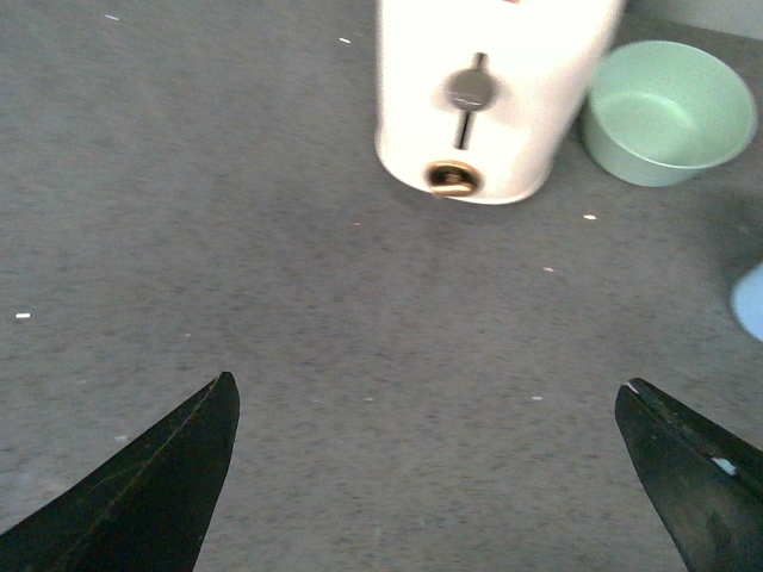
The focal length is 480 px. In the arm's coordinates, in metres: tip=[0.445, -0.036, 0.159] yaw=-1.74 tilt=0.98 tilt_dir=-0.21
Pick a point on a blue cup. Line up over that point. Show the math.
Blue cup: pixel (750, 304)
Where the gripper would land: (369, 479)
Error right in the picture ≈ 0.256 m
Error up in the picture ≈ 0.110 m
Picture right, in the arm's axes = (cos(yaw), sin(yaw)) = (cos(-1.74), sin(-1.74)) = (-0.168, -0.986)
Picture up, in the arm's axes = (-sin(yaw), cos(yaw)) = (0.986, -0.168)
Move = error right × picture right + error up × picture up = 0.256 × (-0.168, -0.986) + 0.110 × (0.986, -0.168) = (0.065, -0.271) m
New position = tip + move = (0.445, -0.036) + (0.065, -0.271) = (0.510, -0.307) m
Distance to move = √(0.065² + (-0.271)²) = 0.279 m
Lined up already (within 0.02 m)? 0.279 ≥ 0.02, so no
